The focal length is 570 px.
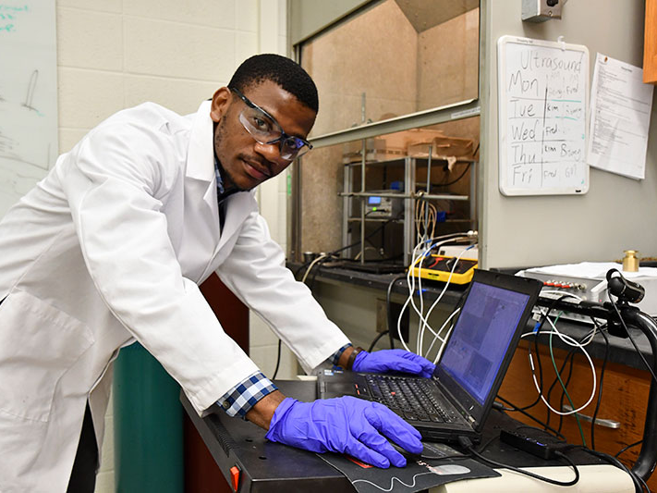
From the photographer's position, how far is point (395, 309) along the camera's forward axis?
5.96 feet

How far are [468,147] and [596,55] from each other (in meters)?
0.55

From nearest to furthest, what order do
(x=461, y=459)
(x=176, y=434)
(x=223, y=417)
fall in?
(x=461, y=459) → (x=223, y=417) → (x=176, y=434)

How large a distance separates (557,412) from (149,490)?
136 centimetres

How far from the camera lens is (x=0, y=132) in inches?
76.9

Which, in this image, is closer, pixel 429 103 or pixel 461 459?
pixel 461 459

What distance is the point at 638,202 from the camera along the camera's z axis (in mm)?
1536

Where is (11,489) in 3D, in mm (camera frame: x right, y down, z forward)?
(-696, 534, 1257)

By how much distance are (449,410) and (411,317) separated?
2.67ft

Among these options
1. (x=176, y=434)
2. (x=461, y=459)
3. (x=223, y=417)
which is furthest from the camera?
(x=176, y=434)

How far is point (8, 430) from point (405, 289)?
0.98 m

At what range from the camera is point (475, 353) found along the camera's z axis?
2.96 feet

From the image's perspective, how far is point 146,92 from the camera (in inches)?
85.3

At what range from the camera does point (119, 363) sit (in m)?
1.83

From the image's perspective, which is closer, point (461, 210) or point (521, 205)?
point (521, 205)

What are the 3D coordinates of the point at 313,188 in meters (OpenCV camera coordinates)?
(-0.06, -0.24, 2.38)

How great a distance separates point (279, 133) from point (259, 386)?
0.47 metres

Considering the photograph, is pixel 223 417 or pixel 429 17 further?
pixel 429 17

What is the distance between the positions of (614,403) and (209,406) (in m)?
0.70

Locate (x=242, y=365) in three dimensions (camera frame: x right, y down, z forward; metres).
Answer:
(-0.13, 0.18, 0.86)

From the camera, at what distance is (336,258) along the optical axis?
2.17 m

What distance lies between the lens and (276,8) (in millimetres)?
2332

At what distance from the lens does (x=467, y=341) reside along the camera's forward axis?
96 centimetres
